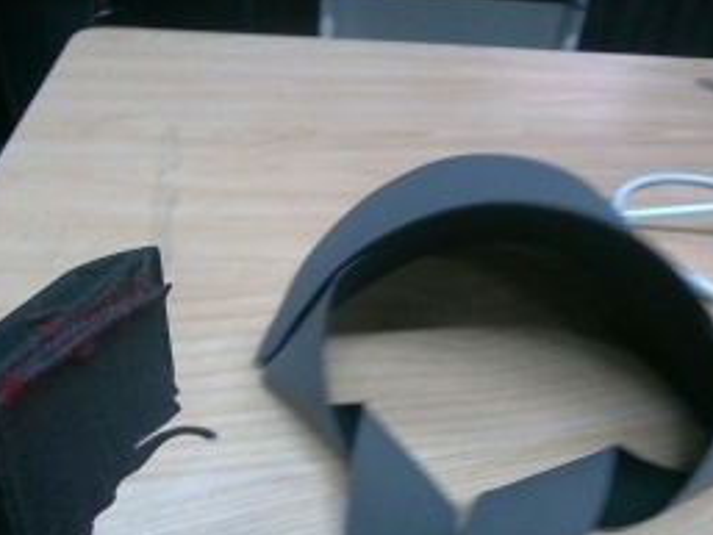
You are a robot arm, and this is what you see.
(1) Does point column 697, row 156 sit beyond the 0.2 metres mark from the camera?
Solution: Yes
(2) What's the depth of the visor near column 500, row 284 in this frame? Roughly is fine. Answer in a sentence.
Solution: From the look of it, the visor near column 500, row 284 is 0.26 metres from the camera.
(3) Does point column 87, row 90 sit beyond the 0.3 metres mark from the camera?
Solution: Yes
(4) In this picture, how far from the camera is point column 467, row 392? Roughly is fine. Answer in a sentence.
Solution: From the look of it, point column 467, row 392 is 0.21 metres from the camera.
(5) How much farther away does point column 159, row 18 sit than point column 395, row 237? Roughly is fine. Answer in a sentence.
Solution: Depth-wise, point column 159, row 18 exceeds point column 395, row 237 by 1.69 metres.
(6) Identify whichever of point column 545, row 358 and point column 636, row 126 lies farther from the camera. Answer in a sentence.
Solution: Of point column 545, row 358 and point column 636, row 126, the one with the larger depth is point column 636, row 126.
